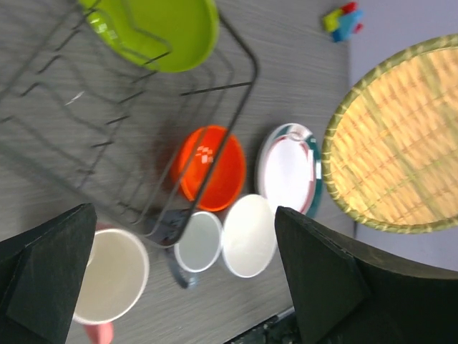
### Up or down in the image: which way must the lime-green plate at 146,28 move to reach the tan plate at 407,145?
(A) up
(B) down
(B)

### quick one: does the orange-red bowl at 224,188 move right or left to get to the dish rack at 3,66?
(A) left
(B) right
(A)

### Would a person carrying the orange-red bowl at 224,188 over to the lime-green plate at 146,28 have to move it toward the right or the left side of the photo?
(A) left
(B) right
(A)

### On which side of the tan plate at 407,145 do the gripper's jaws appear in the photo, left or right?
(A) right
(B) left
(B)

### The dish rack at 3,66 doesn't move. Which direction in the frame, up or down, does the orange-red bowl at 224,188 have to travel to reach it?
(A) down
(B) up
(B)

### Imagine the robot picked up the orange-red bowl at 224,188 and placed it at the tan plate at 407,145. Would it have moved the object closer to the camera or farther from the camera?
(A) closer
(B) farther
(A)

